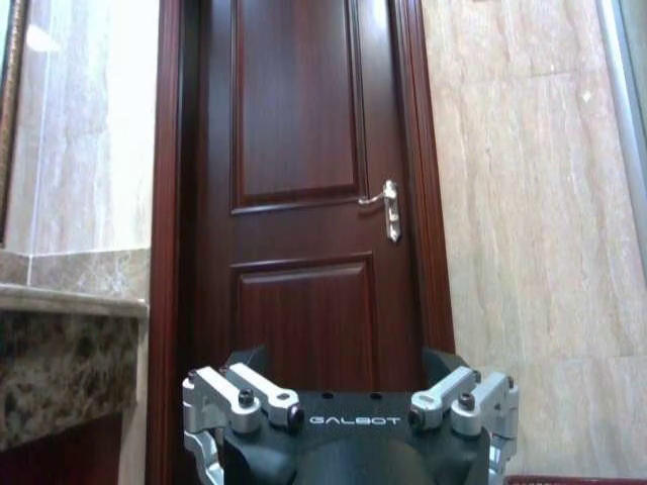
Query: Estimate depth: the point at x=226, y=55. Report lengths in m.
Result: Looks like 1.173 metres.
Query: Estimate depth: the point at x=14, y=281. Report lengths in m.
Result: Looks like 0.922 metres.
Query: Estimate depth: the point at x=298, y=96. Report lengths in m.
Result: Looks like 1.127 metres.
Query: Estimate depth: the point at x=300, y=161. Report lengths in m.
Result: Looks like 1.092 metres.
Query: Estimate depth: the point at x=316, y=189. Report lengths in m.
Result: Looks like 1.073 metres.
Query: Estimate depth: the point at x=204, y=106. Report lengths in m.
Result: Looks like 1.148 metres.
